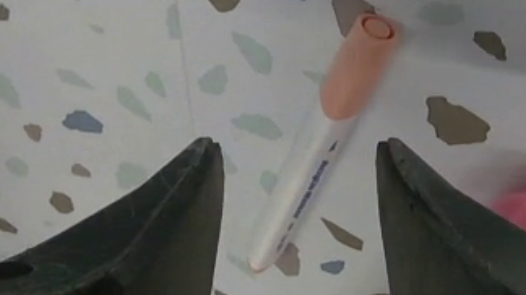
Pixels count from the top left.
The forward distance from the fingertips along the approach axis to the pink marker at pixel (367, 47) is 3.1 cm.
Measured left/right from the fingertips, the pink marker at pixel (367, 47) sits 1.8 cm to the right.
